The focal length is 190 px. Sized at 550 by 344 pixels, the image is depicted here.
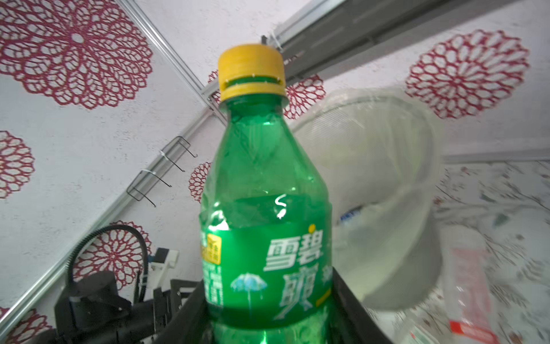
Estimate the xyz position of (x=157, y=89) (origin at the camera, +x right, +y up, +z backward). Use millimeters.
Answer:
(-418, 263, -693)

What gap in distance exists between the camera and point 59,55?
535 millimetres

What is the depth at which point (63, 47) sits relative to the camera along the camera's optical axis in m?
0.54

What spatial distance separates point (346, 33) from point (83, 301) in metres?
0.58

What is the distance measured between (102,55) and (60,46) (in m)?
0.09

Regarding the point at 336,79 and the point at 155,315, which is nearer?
the point at 155,315

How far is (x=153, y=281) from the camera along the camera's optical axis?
373mm

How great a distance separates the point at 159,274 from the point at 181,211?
380mm

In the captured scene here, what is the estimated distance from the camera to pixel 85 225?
0.56 meters

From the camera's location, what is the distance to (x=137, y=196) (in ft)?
2.06

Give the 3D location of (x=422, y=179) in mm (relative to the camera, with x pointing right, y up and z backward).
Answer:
(137, -10, -176)

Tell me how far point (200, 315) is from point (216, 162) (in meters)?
0.05

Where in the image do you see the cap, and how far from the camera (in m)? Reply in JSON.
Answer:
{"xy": [251, 71], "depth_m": 0.074}

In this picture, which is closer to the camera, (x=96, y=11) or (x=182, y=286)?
(x=182, y=286)

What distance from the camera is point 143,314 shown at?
33.5 centimetres

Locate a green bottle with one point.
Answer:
[265, 184]

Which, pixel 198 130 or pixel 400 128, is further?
pixel 198 130

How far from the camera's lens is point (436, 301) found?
320 mm

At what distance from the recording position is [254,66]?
7.4cm
